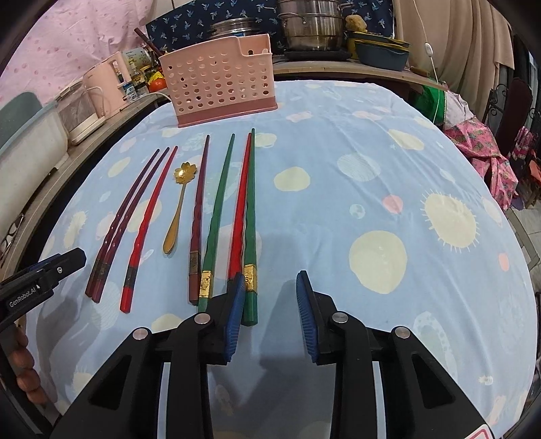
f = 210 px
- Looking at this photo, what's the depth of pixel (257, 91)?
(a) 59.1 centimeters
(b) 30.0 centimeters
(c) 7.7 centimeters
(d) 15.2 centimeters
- (b) 30.0 centimeters
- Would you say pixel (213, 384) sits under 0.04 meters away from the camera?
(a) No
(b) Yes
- (a) No
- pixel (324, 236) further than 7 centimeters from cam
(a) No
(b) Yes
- (b) Yes
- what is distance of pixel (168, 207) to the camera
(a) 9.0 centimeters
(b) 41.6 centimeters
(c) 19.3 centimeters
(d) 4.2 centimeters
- (c) 19.3 centimeters
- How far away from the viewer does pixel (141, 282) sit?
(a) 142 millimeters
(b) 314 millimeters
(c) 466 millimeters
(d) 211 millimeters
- (a) 142 millimeters
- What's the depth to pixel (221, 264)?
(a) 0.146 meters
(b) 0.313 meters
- (a) 0.146 meters
